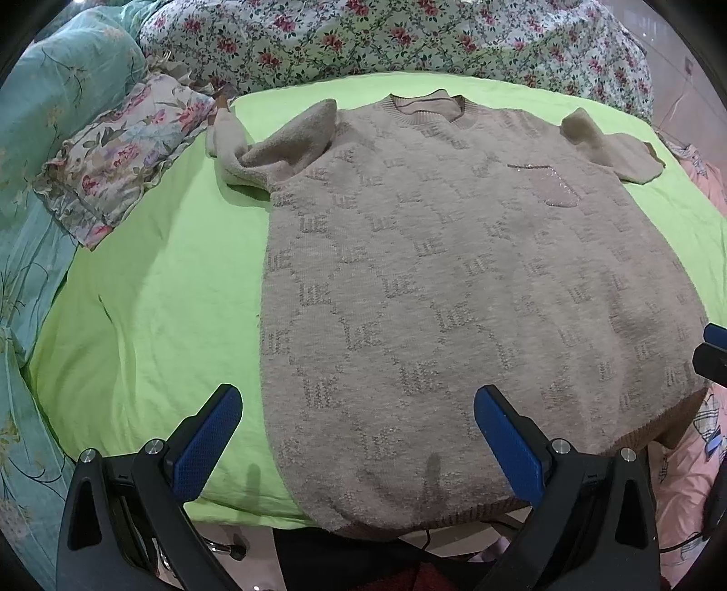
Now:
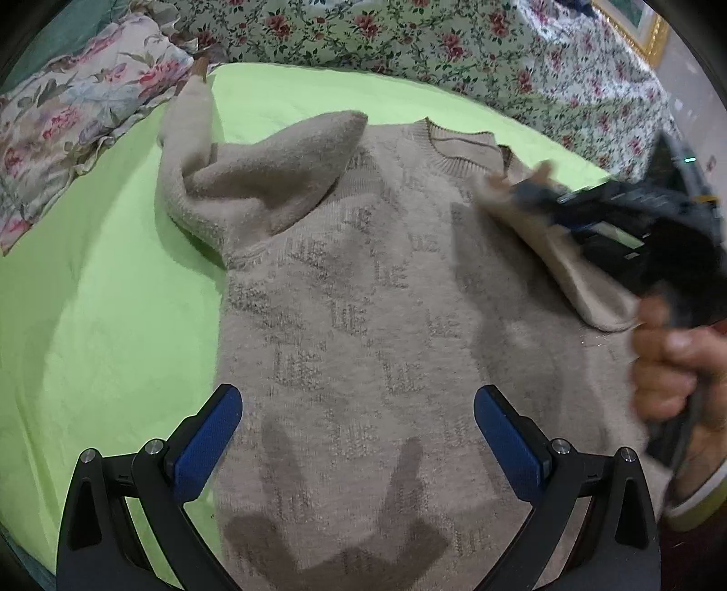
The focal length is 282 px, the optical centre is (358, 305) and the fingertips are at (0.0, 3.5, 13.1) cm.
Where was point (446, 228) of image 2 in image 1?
[412, 153]
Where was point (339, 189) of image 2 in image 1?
[333, 146]
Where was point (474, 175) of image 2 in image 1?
[431, 119]
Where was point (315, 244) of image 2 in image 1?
[319, 169]
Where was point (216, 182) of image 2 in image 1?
[257, 156]
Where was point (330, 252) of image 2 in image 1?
[328, 171]
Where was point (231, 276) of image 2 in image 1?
[273, 194]
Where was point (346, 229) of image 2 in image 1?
[337, 161]
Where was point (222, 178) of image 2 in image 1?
[260, 153]
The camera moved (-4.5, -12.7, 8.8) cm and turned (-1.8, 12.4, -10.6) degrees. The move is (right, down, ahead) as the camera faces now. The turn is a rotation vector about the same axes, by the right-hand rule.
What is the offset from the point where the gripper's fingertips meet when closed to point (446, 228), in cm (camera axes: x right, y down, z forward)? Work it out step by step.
Match in image 1: (412, 153)
Lens distortion: too large to triangulate
Depth by eye ≈ 23.3 cm
Right of the camera ≈ 7.8 cm
Down from the camera ≈ -6.8 cm
From the fingertips = (right, down, depth) - fingertips = (7.8, -6.8, 23.3) - (0.0, 3.5, 13.1) = (7.8, -10.3, 10.2) cm
If I closed now, would that point be between the fingertips? no
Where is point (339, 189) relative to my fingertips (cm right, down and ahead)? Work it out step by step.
Match in image 1: (333, 146)
Lens distortion: too large to triangulate
Depth by eye ≈ 20.4 cm
Right of the camera ≈ -1.5 cm
Down from the camera ≈ -8.9 cm
From the fingertips = (right, down, depth) - fingertips = (-1.5, -8.9, 20.4) - (0.0, 3.5, 13.1) = (-1.5, -12.4, 7.3) cm
If I closed now, would that point be between the fingertips? no
